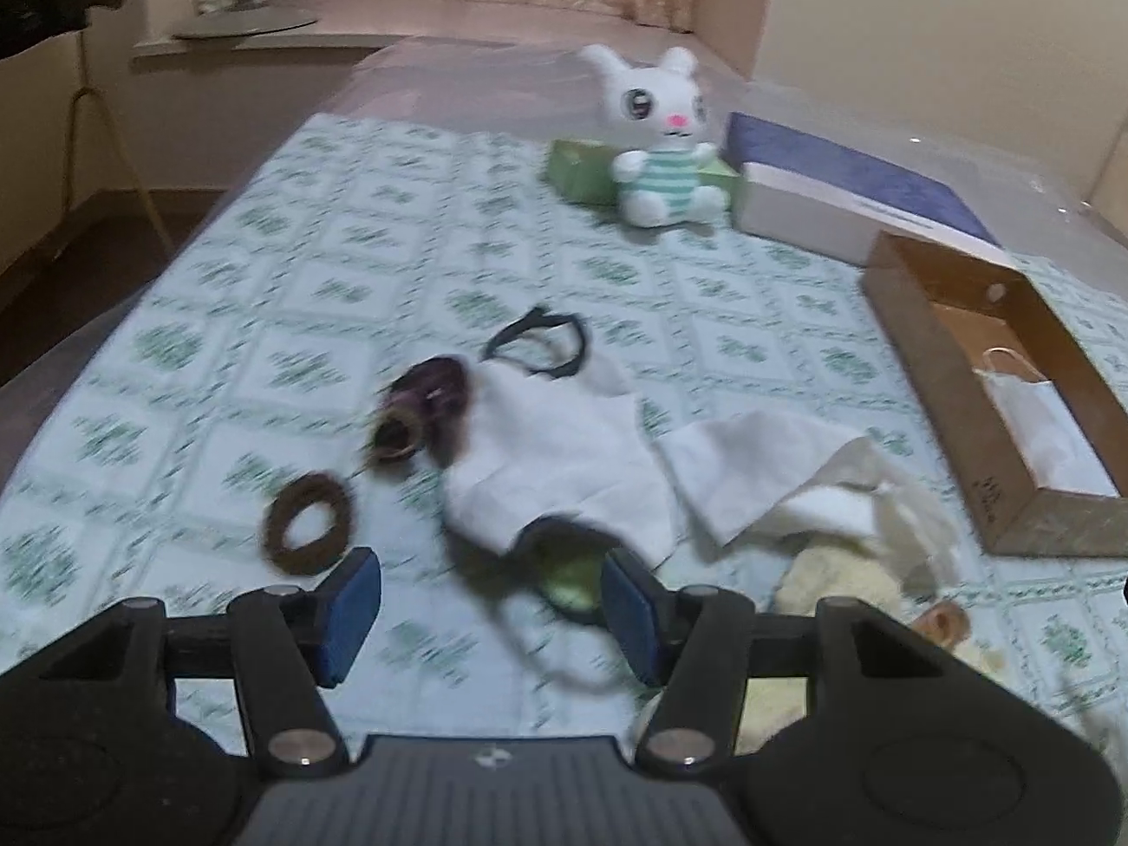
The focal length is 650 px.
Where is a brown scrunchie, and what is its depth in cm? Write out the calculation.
Pixel: (309, 490)
Edges: (264, 524), (352, 524)
Apparent size = 352 - 264 = 88 px
True size ~ 4.3 cm
Depth = focal length * true size / apparent size = 650 * 4.3 / 88 = 31.8 cm
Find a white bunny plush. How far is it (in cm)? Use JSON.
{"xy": [656, 110], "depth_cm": 52.9}
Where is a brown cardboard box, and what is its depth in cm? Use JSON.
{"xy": [965, 302], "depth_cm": 55.9}
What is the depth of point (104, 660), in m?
0.075
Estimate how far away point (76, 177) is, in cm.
129.2
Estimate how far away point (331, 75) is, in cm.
132.0
